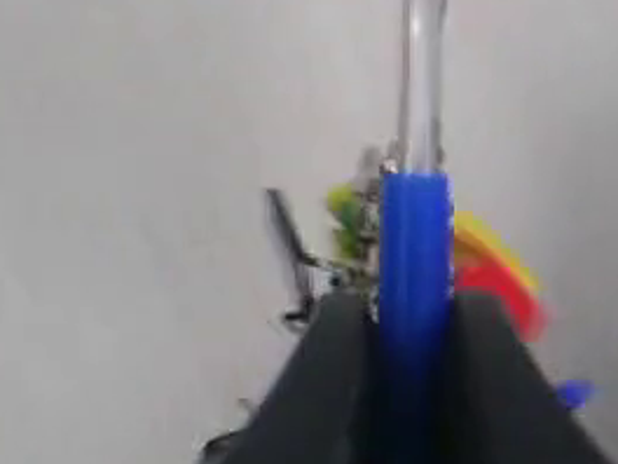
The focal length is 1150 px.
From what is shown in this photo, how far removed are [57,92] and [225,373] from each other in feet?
0.294

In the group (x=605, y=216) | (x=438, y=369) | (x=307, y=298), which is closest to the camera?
(x=438, y=369)

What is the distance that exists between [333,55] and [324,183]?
0.143ft

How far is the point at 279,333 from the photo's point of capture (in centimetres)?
31.5

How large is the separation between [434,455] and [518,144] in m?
0.276

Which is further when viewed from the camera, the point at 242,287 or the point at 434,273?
the point at 242,287

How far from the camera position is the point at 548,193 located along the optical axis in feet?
1.163

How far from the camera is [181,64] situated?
1.104 ft

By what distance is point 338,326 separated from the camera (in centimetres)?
10.8

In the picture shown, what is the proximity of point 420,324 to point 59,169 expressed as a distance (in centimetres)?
22.2

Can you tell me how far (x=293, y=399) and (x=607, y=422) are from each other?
25.2 cm

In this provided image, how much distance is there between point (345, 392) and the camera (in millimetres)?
96

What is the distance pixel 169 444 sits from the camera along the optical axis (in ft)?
0.978

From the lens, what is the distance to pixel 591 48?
0.381m

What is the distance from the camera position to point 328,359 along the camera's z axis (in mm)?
102

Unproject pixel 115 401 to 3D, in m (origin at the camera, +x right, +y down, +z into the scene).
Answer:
(-0.047, 0.041, 0.298)

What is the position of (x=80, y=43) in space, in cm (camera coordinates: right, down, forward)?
(-6.5, -5.3, 33.0)

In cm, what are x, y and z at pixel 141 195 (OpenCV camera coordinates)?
(-4.5, -1.0, 31.9)

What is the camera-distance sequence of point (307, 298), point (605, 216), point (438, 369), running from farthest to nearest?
1. point (605, 216)
2. point (307, 298)
3. point (438, 369)

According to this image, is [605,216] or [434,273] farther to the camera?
[605,216]

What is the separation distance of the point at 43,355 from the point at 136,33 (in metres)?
0.095

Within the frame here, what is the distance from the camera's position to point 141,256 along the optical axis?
0.313 metres

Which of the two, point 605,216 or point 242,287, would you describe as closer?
point 242,287
